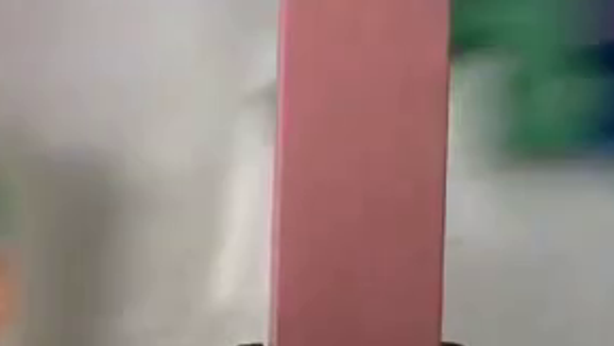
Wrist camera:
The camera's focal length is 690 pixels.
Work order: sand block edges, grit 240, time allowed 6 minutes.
For the log: distance between the surface at x=574, y=9 and the long pink block at x=362, y=213 in inches? Round it. 7 inches.
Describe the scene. A long pink block runs from the top edge of the photo to the bottom, near the middle. Behind it is an out-of-focus, mostly pale grey background, with green and dark blue patches at the upper right and a bit of orange at the left edge.
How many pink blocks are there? One
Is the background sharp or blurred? Blurred
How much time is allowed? The time allowed is 6 minutes.
